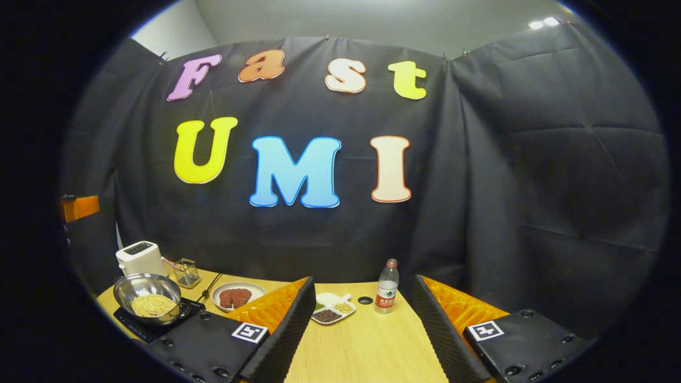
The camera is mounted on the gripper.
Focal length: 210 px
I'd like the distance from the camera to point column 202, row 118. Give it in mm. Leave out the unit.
718
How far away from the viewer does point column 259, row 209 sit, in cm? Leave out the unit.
77
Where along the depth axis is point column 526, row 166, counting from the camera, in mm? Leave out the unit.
459
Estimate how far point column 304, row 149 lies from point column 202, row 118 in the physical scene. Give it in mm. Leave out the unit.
534
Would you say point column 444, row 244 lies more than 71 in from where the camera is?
nope
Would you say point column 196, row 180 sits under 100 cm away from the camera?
yep
